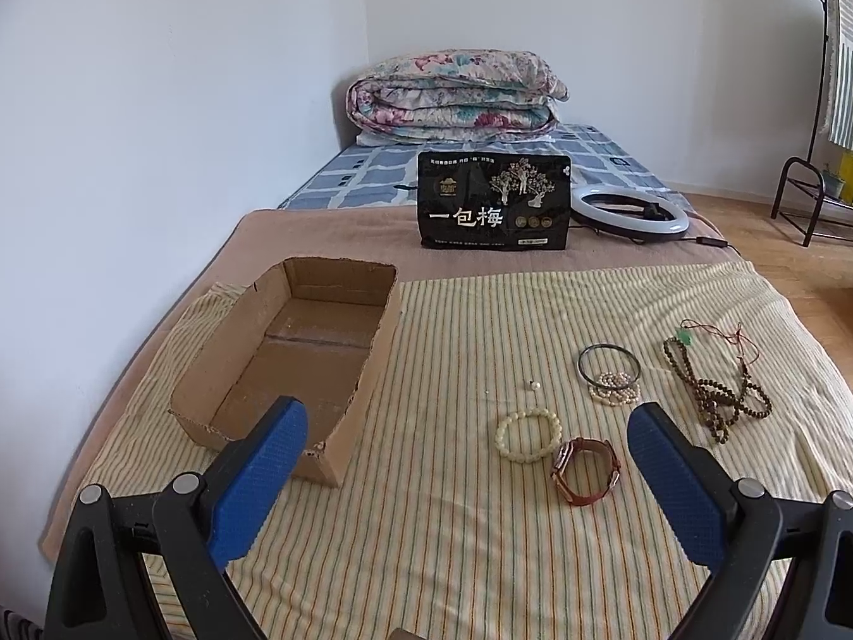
Does a 0.4m opening suffice to grasp the black snack bag across its width?
=> Yep.
Range to the cardboard box at (310, 334)? Give it in meters.
=> Around 0.434m.
Need depth of the black snack bag from the camera. Give it in meters.
=> Around 0.589m.
I need the actual distance from the striped cloth at (441, 539) to the black snack bag at (476, 200), not the on-screen one. Give it in meters.
=> Around 0.472m.
